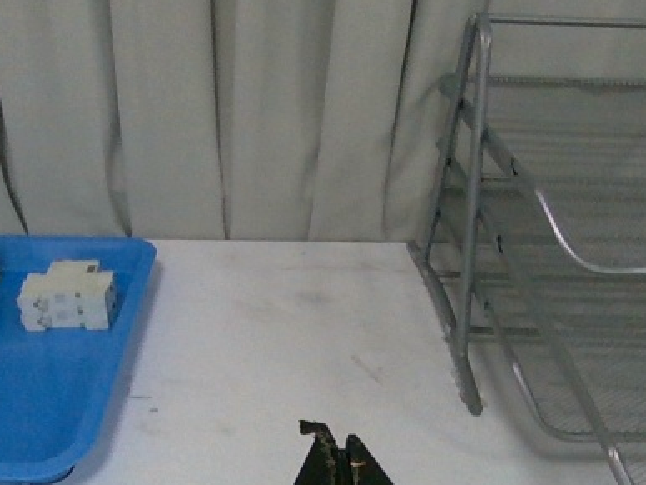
(1) I'm trying to tell which is farther from the camera, pixel (84, 117) or pixel (125, 465).
Solution: Pixel (84, 117)
(2) Do you think pixel (99, 360) or pixel (240, 207) is closer to the camera?
Solution: Pixel (99, 360)
(3) How far is pixel (337, 255) from where the picture was taken (centimeters)?
Solution: Approx. 74.5 centimeters
(4) Tell me the distance between the camera and pixel (117, 212). I need it in centimeters.
Solution: Approx. 73.2 centimeters
(5) What's the depth to pixel (267, 62) (centimeters)?
Solution: Approx. 64.9 centimeters
